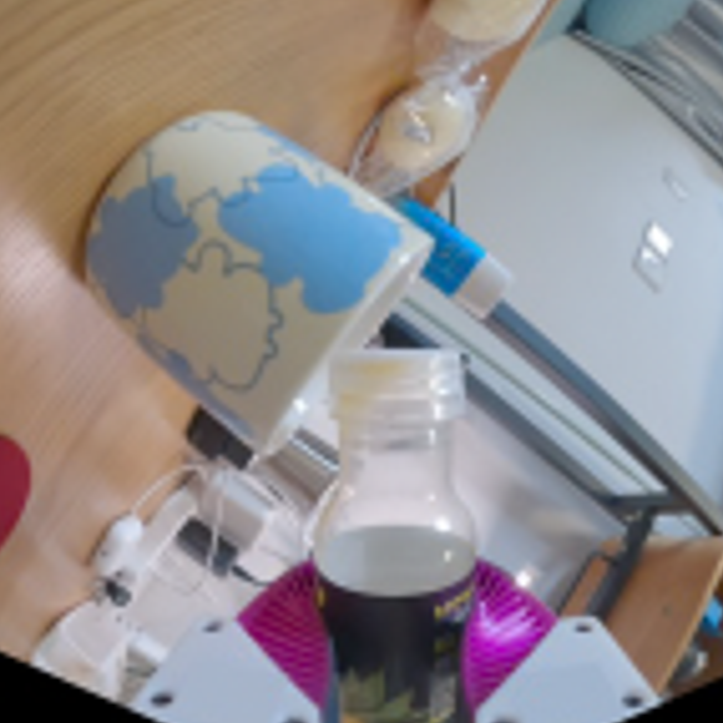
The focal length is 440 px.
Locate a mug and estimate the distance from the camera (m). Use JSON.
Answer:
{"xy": [250, 260], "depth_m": 0.093}

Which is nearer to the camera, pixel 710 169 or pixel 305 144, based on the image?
pixel 305 144

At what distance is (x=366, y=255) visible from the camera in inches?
3.77

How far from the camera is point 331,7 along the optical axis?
0.117m

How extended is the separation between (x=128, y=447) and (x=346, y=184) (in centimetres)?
21.2

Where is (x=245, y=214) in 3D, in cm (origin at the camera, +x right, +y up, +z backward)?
(-2.7, 3.3, -9.4)

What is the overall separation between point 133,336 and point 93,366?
0.212 ft

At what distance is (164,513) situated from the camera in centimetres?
39.0

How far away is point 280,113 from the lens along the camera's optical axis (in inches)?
5.99

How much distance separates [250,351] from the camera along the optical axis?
0.095 metres

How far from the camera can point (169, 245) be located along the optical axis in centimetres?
9.5

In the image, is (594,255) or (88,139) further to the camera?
(594,255)

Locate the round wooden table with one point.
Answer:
[53,68]

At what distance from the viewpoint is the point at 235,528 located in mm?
406

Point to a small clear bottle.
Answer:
(396,523)

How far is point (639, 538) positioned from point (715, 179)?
1221 millimetres

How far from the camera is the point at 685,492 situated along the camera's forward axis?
0.388 m

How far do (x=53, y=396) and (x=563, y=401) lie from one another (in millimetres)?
638

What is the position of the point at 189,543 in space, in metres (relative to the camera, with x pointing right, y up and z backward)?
(-0.177, -0.181, -0.396)

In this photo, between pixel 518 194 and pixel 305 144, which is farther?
pixel 518 194
